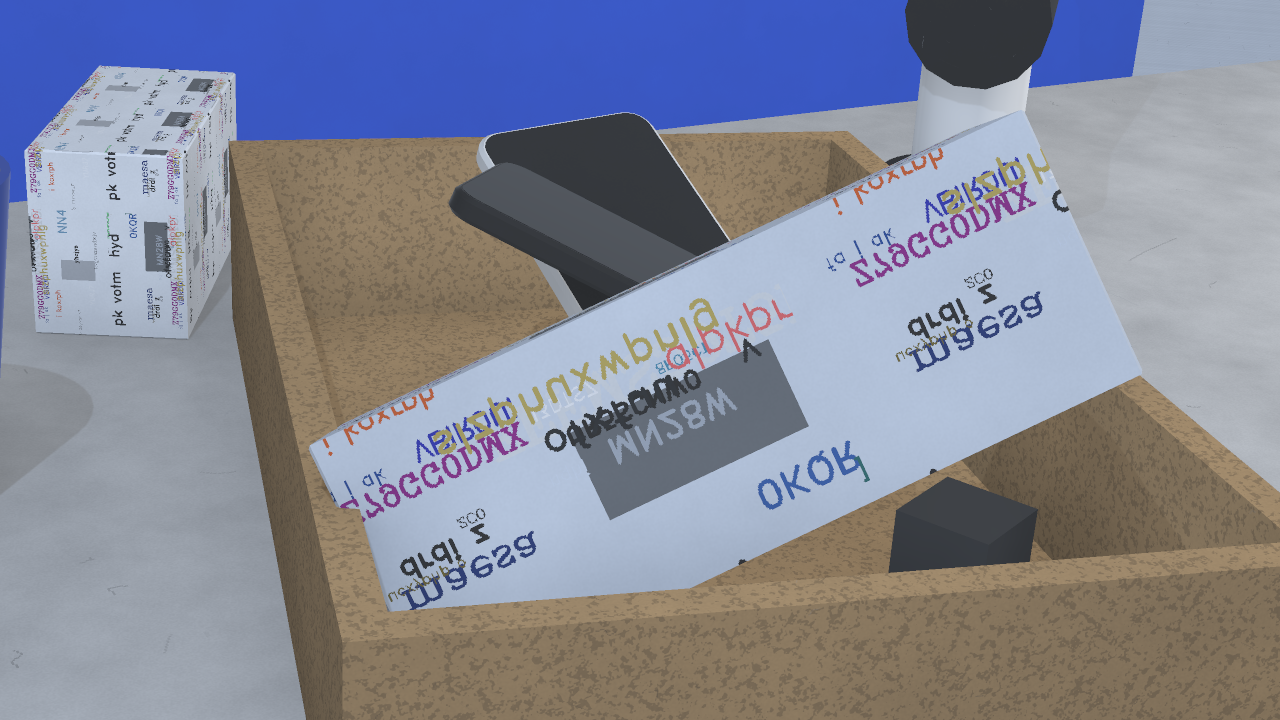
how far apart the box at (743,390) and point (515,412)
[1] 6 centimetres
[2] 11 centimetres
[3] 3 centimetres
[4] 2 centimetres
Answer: [1] 6 centimetres
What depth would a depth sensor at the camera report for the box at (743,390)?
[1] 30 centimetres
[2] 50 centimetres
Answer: [2] 50 centimetres
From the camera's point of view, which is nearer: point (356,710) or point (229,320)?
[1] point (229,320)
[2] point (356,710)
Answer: [2] point (356,710)
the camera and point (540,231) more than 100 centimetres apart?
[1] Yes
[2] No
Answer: [2] No
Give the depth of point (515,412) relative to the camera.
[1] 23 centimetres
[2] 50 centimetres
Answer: [2] 50 centimetres
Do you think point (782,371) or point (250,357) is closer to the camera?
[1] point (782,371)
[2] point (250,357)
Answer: [1] point (782,371)
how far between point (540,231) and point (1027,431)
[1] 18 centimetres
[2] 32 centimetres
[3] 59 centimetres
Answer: [1] 18 centimetres
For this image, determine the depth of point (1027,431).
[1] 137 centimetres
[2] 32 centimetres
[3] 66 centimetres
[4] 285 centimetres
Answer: [3] 66 centimetres
